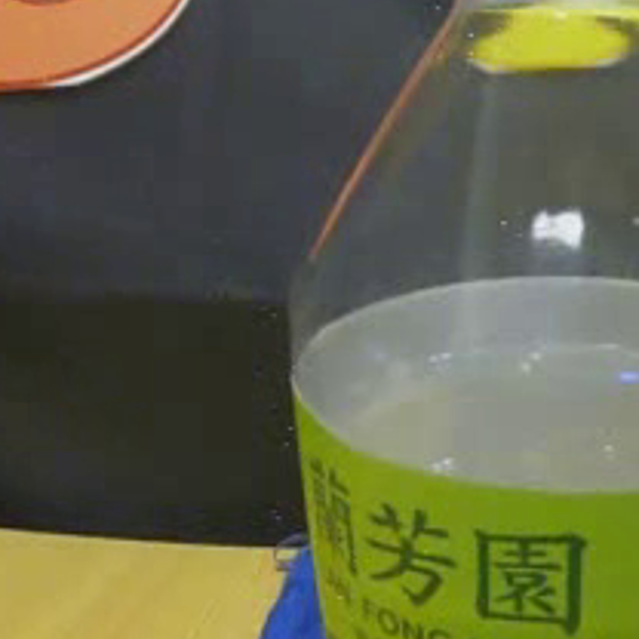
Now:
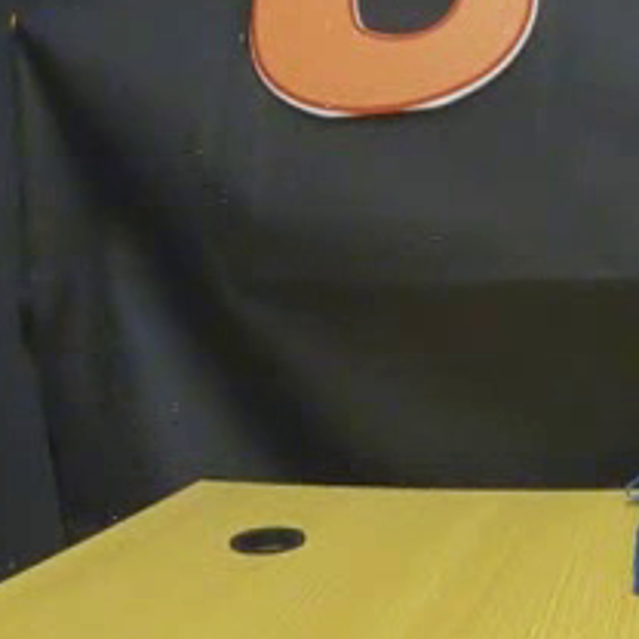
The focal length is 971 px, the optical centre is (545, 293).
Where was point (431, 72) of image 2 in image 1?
[75, 43]
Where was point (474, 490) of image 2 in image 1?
[99, 541]
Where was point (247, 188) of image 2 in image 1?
out of view
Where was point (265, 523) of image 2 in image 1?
out of view
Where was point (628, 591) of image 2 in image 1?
out of view
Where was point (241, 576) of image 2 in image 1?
out of view
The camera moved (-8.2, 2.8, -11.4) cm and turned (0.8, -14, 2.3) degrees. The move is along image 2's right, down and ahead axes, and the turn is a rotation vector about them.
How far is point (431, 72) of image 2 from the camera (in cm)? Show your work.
Same point in image 1: (75, 43)
Lens distortion: too large to triangulate
Depth ~ 74.5 cm
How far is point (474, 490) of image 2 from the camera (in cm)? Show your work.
Same point in image 1: (99, 541)
Lens distortion: too large to triangulate
Depth ~ 72.9 cm
